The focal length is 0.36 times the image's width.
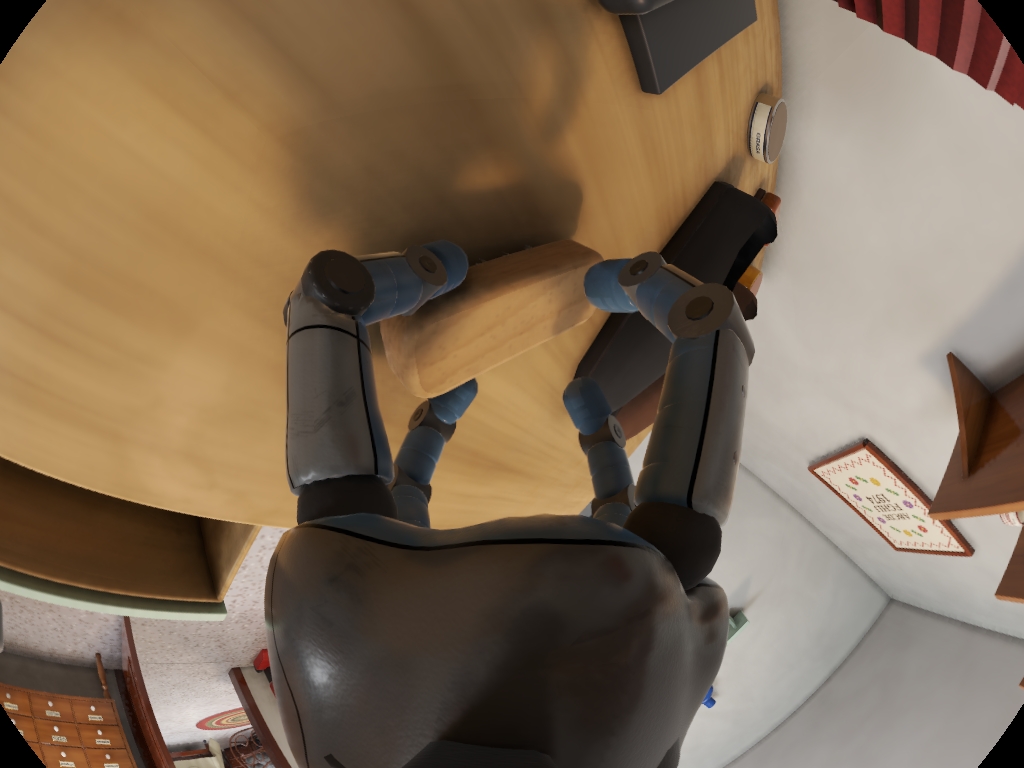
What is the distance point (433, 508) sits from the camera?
0.775 ft

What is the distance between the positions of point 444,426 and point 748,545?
6.771ft

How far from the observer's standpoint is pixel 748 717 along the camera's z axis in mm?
1090

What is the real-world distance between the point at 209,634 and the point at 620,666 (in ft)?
8.562

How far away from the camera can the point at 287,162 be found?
74 mm

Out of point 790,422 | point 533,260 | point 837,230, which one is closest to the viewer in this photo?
point 533,260

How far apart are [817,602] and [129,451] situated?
7.847 ft

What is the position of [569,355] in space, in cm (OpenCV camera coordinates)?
(3.8, -1.9, 23.6)

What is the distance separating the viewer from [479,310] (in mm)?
112

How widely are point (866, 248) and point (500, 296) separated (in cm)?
54.0

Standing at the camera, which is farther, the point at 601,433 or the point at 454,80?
the point at 601,433

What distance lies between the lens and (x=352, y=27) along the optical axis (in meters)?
0.058

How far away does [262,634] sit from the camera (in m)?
1.586

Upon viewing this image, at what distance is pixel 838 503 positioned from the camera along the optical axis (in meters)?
0.945

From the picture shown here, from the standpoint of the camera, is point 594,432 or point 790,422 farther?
point 790,422

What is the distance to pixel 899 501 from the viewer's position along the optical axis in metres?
0.542

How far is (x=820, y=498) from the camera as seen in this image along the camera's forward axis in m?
1.071

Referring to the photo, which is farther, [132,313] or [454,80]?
[454,80]

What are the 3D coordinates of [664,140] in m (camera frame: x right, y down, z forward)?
(0.090, -0.144, 0.168)

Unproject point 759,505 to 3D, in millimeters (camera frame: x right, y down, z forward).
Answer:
(1326, 651, 1561)

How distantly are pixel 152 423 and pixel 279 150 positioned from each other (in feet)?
0.321

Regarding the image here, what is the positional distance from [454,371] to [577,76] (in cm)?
13.2

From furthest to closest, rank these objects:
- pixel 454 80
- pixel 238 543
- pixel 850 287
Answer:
pixel 850 287 → pixel 238 543 → pixel 454 80
